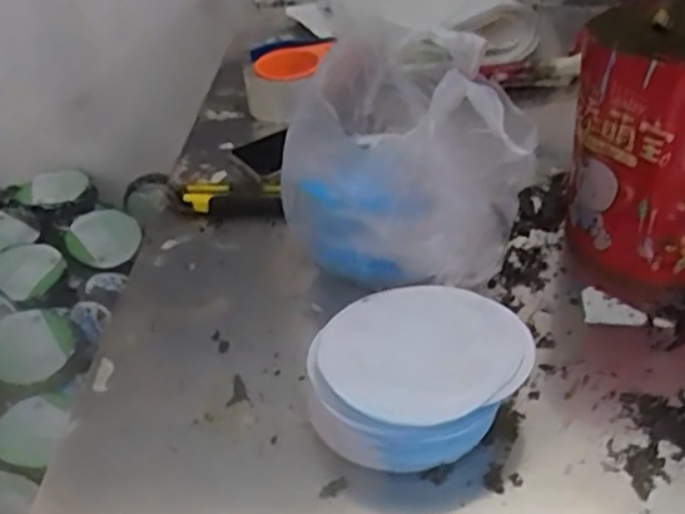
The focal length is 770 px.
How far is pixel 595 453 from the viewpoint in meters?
0.482

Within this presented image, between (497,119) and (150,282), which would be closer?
(497,119)

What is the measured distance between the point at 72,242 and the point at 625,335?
1.277 meters

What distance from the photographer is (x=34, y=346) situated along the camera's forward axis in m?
1.397

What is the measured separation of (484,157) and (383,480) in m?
0.221

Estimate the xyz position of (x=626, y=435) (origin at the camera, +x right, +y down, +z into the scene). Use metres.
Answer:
(0.182, 0.114, 0.488)

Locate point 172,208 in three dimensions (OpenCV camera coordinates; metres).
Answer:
(-0.161, -0.045, 0.732)

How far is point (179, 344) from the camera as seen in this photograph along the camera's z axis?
580mm

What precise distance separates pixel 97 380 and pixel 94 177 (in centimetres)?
131.7

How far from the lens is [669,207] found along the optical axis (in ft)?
1.857

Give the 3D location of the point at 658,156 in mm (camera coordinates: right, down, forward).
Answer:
(227, -73, 550)

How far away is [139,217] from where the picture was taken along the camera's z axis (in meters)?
1.698

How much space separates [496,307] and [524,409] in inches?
2.82

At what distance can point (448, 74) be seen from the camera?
543 mm

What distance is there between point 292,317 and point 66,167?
1.296 meters

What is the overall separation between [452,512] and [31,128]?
4.824 feet

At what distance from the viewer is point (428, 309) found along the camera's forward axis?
1.761 feet

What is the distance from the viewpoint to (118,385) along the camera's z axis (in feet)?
1.800

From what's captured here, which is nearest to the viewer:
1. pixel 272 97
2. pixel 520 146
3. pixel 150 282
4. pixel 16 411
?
pixel 520 146

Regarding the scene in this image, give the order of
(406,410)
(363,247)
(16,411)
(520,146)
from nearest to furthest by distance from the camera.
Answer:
(406,410) → (520,146) → (363,247) → (16,411)

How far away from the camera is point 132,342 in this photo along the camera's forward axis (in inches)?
22.93

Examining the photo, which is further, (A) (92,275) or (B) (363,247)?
(A) (92,275)

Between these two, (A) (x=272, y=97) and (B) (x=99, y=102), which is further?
(B) (x=99, y=102)
